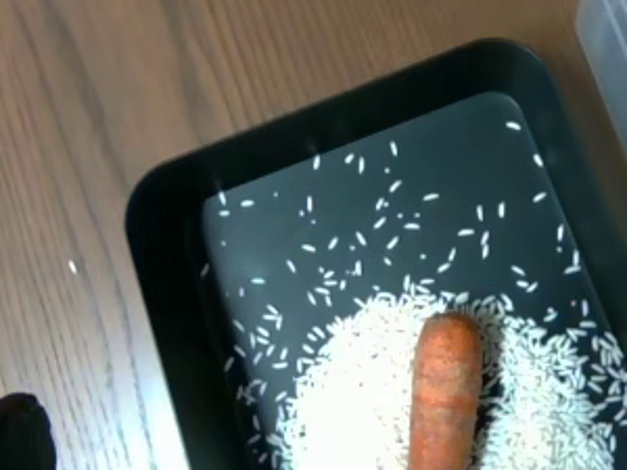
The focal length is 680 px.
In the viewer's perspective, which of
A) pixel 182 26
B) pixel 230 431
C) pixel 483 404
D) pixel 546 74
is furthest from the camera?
pixel 182 26

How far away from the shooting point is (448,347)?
268mm

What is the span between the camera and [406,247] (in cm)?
30.3

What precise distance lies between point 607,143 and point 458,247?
0.265 ft

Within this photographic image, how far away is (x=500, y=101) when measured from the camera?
0.298 m

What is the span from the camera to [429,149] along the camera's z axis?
0.998 feet

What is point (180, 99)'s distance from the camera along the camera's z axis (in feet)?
1.113

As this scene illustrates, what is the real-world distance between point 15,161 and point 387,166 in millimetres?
193

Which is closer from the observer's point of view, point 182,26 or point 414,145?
point 414,145

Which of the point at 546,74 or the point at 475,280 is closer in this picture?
the point at 546,74

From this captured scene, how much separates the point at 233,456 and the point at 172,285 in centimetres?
7.9

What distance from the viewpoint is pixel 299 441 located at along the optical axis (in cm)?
30.7

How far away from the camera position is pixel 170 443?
1.069 feet

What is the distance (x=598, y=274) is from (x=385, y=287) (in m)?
0.091

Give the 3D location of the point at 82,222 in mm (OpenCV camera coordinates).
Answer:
(-114, -7, 346)

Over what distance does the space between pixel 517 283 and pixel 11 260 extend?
0.812 ft

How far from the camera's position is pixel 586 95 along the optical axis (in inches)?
11.56

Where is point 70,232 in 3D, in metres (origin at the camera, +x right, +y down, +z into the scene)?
(-0.120, -0.002, 0.347)

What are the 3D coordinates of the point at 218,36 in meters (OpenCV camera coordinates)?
(-0.047, -0.099, 0.337)

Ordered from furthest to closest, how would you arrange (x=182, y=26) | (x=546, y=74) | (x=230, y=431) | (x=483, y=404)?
(x=182, y=26)
(x=230, y=431)
(x=483, y=404)
(x=546, y=74)

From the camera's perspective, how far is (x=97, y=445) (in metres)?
0.334

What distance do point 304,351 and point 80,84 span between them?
17.9 centimetres

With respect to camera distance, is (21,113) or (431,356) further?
(21,113)
